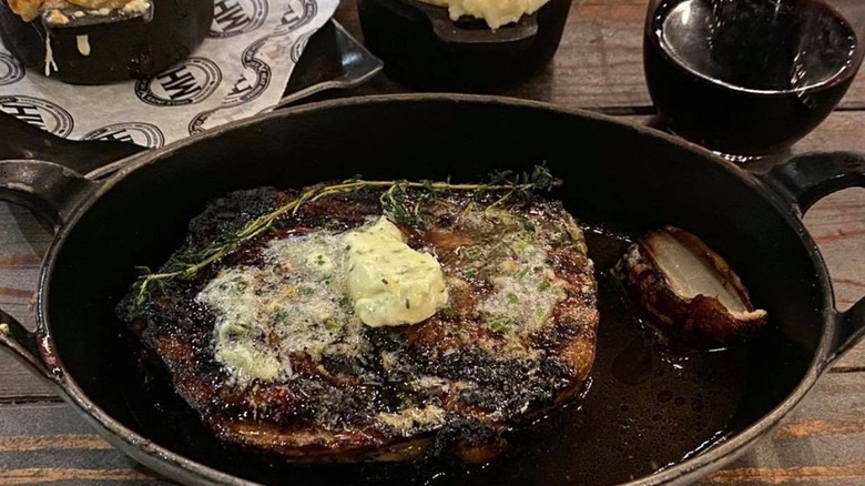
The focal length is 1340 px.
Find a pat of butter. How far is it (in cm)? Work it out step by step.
Pixel: (392, 277)
Endpoints: (350, 231), (427, 317)
Size in the image = sqrt((427 - 350)^2 + (317 - 231)^2) = 115 px
True size: about 3.9 cm
Distance from the camera = focal length * true size / size in the image = 1340 * 3.9 / 115 = 45.4 cm
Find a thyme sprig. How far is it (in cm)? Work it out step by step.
Pixel: (389, 205)
Endpoints: (136, 269), (542, 165)
Size in the image = sqrt((542 - 136)^2 + (269 - 165)^2) = 419 px
True size: about 15.5 cm
Distance from the camera = focal length * true size / size in the image = 1340 * 15.5 / 419 = 49.6 cm
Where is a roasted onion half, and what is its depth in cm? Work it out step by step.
Pixel: (689, 289)
Endpoints: (630, 246), (753, 334)
Size in the image = sqrt((753 - 630)^2 + (334 - 246)^2) = 151 px
True size: about 5.6 cm
Distance from the camera = focal length * true size / size in the image = 1340 * 5.6 / 151 = 49.7 cm
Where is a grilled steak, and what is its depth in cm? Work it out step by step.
Pixel: (376, 368)
Endpoints: (143, 338), (596, 312)
Size in the image = sqrt((596 - 143)^2 + (338 - 312)^2) = 454 px
True size: about 15.3 cm
Distance from the camera = focal length * true size / size in the image = 1340 * 15.3 / 454 = 45.2 cm
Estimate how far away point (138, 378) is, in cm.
46.8
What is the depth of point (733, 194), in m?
0.499
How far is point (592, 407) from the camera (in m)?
0.473
